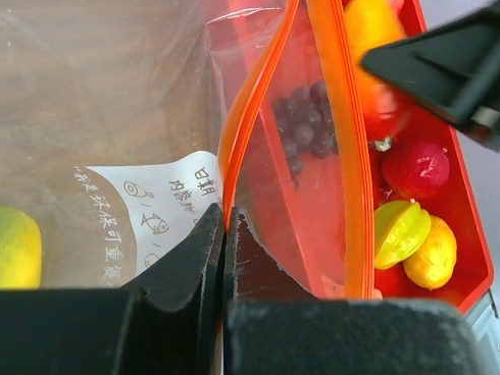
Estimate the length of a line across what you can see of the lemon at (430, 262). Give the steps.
Actual span ~ 8.0 cm
Opposite edges: (417, 285), (451, 230)
Span in pixels = sqrt((451 - 417)**2 + (285 - 230)**2) = 65 px
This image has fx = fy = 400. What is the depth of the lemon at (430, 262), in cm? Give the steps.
Depth = focal length * actual span / span in pixels = 400 * 8.0 / 65 = 49.2 cm
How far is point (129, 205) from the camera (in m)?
0.331
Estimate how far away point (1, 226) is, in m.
0.251
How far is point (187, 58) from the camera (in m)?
0.382
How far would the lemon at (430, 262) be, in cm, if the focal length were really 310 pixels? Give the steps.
Depth = focal length * actual span / span in pixels = 310 * 8.0 / 65 = 38.2 cm
